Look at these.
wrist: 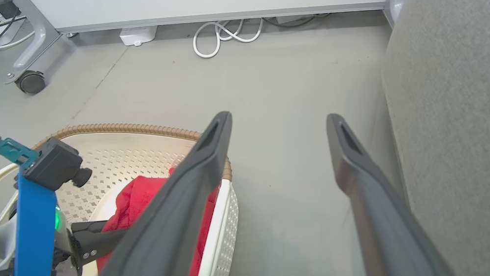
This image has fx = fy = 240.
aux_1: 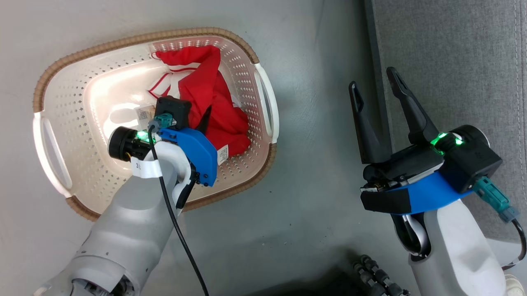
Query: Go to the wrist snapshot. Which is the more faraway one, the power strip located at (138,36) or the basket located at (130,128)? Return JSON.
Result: {"estimate": "power strip"}
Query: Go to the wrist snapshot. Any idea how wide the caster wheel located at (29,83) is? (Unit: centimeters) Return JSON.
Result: {"estimate_cm": 6.5}
